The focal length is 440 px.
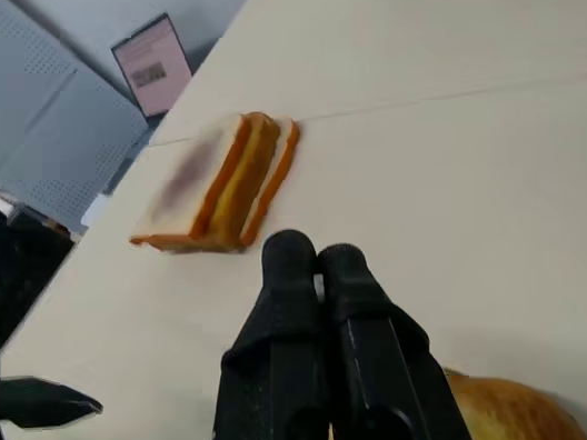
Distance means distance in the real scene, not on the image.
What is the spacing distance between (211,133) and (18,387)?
28.4 centimetres

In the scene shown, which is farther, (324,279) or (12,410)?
(12,410)

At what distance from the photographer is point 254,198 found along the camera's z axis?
363mm

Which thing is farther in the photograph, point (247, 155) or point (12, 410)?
point (247, 155)

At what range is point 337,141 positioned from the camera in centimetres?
35.8

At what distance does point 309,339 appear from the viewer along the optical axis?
0.212ft

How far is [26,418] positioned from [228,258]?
19.7 cm

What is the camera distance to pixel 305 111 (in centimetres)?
42.1

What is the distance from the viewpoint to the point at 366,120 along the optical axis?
34.9 cm

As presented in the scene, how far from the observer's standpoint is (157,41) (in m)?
1.016

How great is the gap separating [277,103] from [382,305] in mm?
420

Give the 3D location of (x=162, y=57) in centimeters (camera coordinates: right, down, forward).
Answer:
(-31.4, -39.2, 103.9)

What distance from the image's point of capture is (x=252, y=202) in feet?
1.185

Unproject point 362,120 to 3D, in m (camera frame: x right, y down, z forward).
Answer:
(0.055, -0.079, 0.353)

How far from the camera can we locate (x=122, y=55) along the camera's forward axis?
3.723ft

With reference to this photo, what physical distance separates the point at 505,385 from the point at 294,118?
316mm

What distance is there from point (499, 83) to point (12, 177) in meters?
1.363

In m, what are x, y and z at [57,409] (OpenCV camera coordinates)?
(-0.103, 0.083, 0.180)

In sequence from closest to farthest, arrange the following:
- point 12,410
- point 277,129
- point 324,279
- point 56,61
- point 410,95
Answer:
point 324,279, point 12,410, point 410,95, point 277,129, point 56,61

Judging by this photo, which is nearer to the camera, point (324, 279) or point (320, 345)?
point (320, 345)

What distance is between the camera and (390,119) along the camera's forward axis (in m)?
0.330

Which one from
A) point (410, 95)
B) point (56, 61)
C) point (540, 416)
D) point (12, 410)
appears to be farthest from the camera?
point (56, 61)
